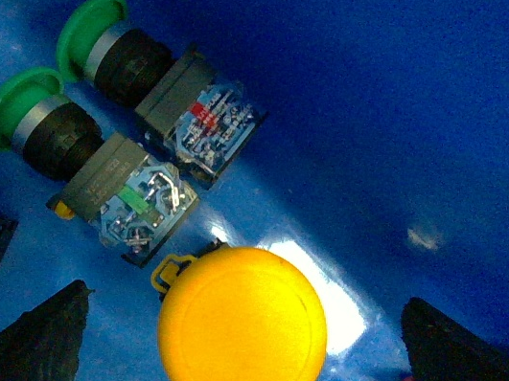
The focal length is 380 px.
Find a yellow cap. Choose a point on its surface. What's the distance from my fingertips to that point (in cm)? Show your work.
Where the fingertips would meet: at (242, 297), depth ≈ 10.2 cm
Yellow cap: at (242, 324), depth ≈ 8.0 cm
Ahead = object depth - fingertip depth = 8.0 - 10.2 = -2.2 cm
Right of the fingertips ≈ -0.2 cm
Down from the fingertips ≈ 0.1 cm
Straight-line distance = √(ahead² + right² + down²) = √((-2.2)² + (-0.2)² + 0.1²) = 2.2 cm
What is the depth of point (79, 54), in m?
0.14
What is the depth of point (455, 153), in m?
0.10
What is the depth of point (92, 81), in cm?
14.6
